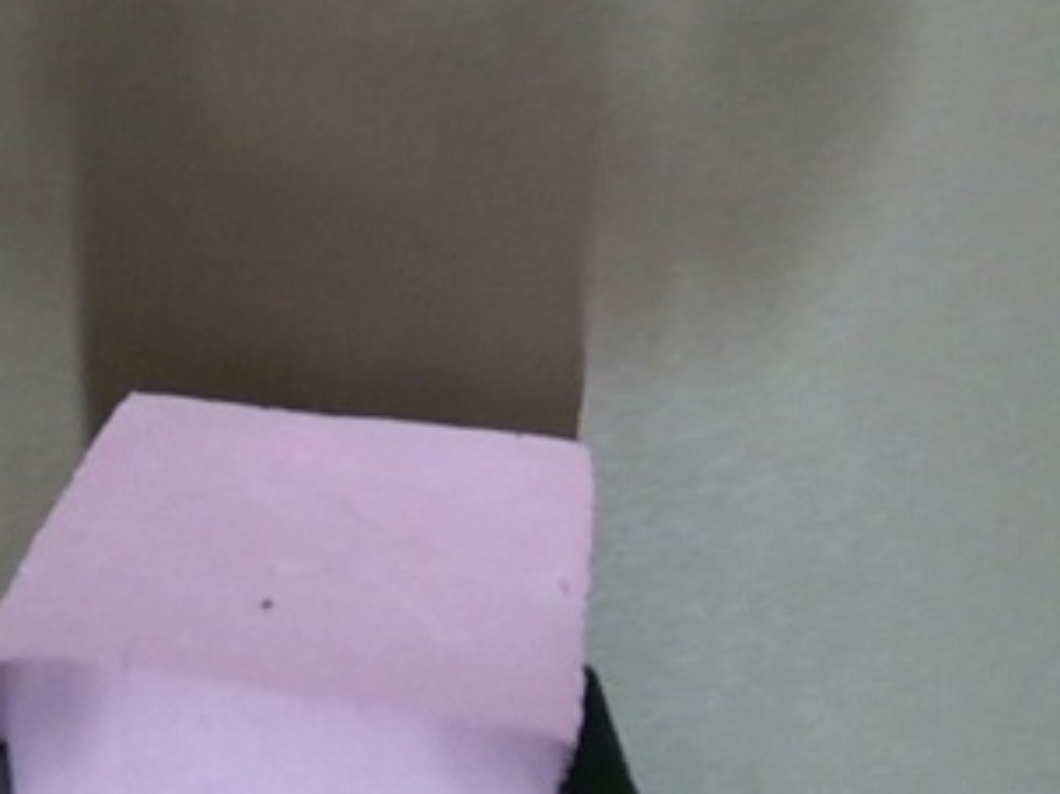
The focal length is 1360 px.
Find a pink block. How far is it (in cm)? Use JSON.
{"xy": [285, 648], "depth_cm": 13.1}
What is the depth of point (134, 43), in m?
0.183
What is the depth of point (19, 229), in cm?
19.3
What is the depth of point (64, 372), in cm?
19.9
